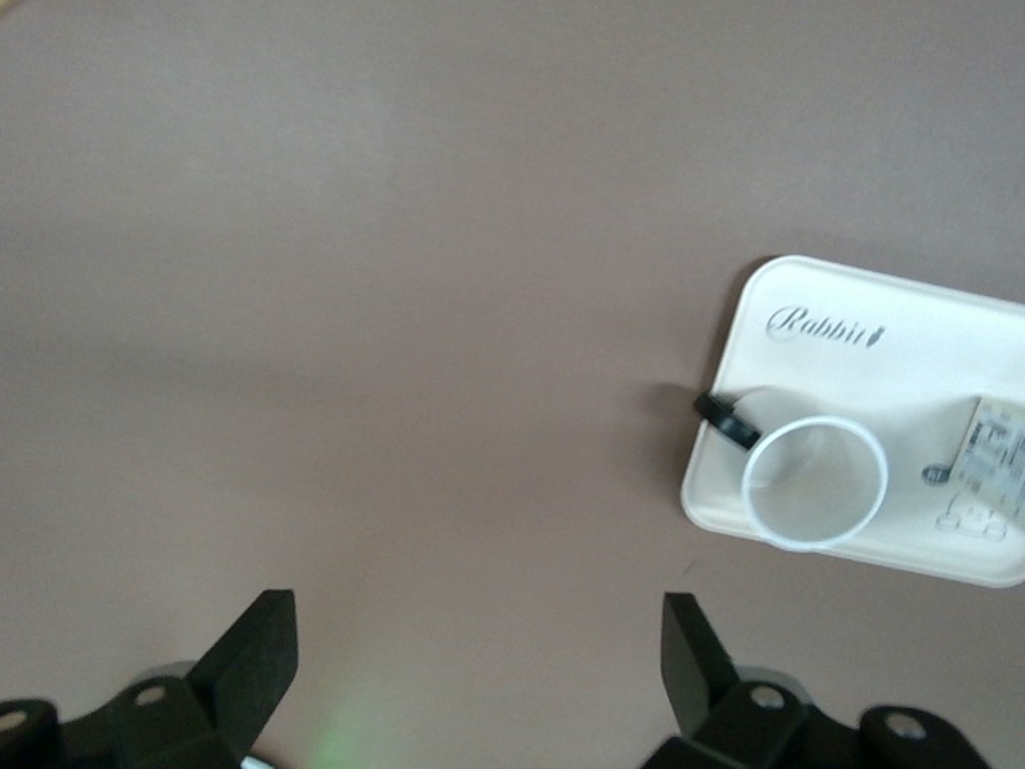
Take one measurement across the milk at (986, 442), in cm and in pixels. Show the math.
Physical size: about 8.1 cm
Opposite edges: (986, 398), (986, 503)
Apparent size = 503 - 398 = 105 px
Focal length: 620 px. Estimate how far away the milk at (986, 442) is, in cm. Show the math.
Distance from the camera = focal length * physical size / apparent size = 620 * 8.1 / 105 = 47.8 cm
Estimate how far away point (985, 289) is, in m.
0.46
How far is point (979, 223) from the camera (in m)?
0.45
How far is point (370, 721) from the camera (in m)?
0.57
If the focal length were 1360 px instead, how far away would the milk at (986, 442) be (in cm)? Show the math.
Distance from the camera = focal length * physical size / apparent size = 1360 * 8.1 / 105 = 104.9 cm
